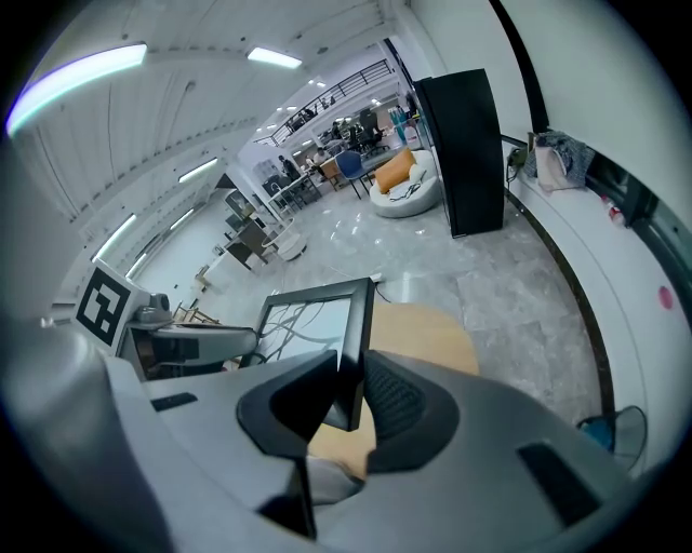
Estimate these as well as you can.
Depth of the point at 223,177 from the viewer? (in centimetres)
approximately 475.1 centimetres

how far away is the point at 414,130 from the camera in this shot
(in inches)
approximately 101.0 inches

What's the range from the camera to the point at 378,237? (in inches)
approximately 63.8 inches

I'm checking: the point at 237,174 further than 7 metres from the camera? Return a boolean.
false

